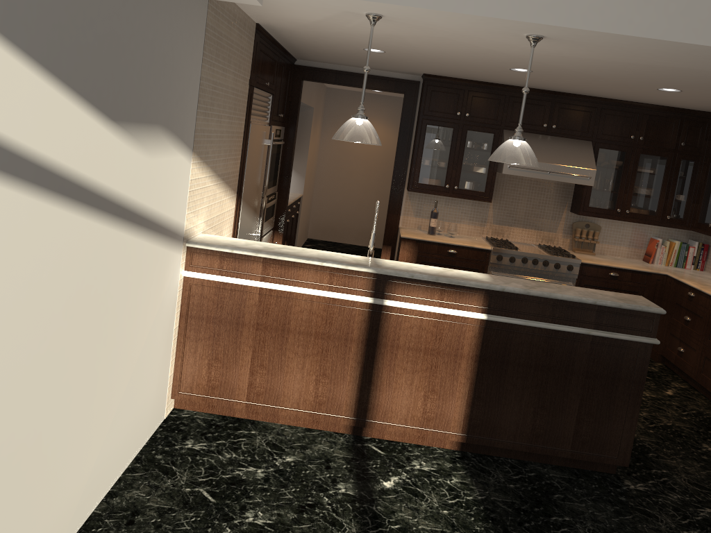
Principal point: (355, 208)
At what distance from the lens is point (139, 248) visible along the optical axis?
2917mm

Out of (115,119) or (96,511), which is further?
(96,511)

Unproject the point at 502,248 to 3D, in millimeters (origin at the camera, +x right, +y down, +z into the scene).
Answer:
(1517, 408, 6331)

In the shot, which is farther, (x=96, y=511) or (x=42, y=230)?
(x=96, y=511)

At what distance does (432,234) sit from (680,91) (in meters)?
2.68

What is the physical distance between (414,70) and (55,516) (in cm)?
501

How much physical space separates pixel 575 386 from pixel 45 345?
9.55 feet

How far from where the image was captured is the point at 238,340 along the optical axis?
3732 millimetres

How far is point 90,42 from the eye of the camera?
7.11 feet

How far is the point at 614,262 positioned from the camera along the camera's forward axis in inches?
252

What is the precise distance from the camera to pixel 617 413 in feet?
12.1

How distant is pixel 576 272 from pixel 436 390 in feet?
10.3

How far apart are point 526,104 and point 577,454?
3790 mm

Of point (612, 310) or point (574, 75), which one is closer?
point (612, 310)

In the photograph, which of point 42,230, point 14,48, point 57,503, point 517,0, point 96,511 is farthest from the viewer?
point 517,0

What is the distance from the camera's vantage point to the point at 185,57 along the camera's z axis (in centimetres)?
319

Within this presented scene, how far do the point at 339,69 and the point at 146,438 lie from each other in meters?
4.50

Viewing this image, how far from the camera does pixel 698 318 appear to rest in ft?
18.4

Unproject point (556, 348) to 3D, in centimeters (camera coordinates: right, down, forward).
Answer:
(120, 84, 366)

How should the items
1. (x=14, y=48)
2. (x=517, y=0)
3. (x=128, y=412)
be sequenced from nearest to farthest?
(x=14, y=48)
(x=128, y=412)
(x=517, y=0)

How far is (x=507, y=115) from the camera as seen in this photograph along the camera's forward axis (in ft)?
21.2

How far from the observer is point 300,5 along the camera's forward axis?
12.3ft

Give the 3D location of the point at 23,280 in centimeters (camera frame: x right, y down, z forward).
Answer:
(-106, 23, 195)
